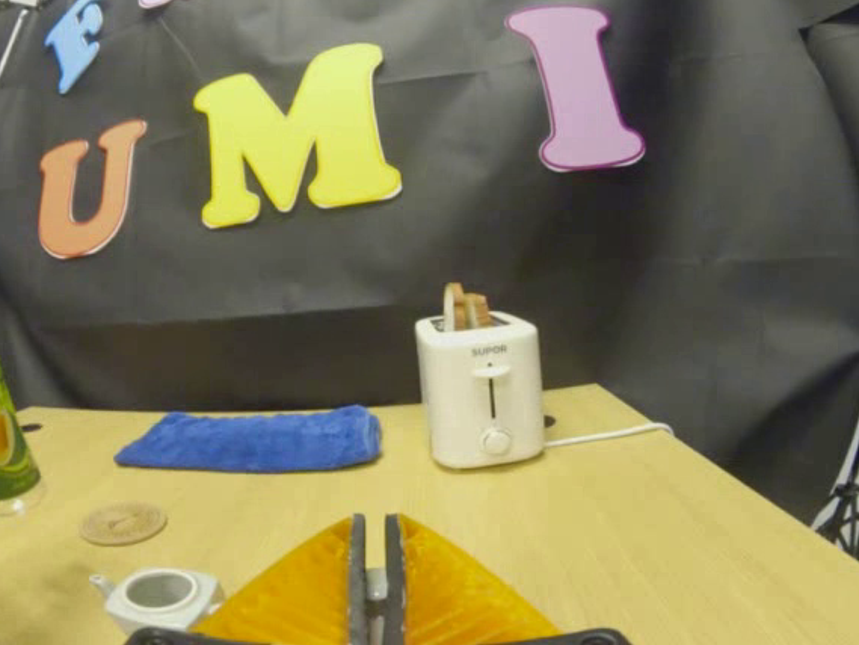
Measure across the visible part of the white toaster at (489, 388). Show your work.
Actual size ≈ 12.7 cm
Edge pixels: (421, 395), (541, 384)
Size in the image = √((541 - 421)² + (395 - 384)²) = 121 px
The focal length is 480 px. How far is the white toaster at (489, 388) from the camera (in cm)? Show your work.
Depth = focal length × actual size / size in the image = 480 × 12.7 / 121 = 50.4 cm
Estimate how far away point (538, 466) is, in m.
0.470
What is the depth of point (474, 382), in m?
0.474
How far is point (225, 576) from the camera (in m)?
0.301
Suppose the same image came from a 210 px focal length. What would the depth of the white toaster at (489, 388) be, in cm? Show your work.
Depth = focal length × actual size / size in the image = 210 × 12.7 / 121 = 22.0 cm
